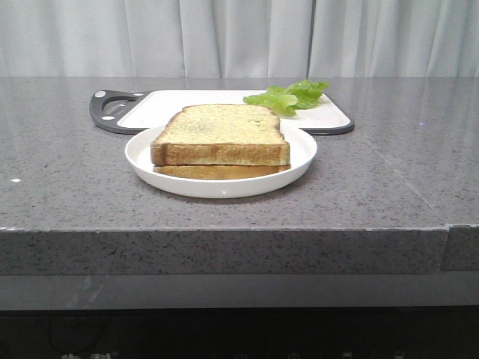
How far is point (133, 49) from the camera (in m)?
0.819
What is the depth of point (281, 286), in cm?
30.4
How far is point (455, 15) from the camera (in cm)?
79.2
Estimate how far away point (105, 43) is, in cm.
83.8
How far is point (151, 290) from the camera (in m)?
0.303
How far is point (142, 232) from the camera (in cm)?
26.0
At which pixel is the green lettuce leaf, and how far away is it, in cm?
(304, 93), 54.7 cm
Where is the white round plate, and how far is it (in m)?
(138, 144), 0.377 m
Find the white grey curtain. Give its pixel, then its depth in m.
(40, 39), 0.819 m
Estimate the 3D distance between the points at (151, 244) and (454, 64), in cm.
86.3
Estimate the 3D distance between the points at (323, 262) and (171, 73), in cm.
68.3
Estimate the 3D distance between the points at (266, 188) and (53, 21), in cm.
77.3
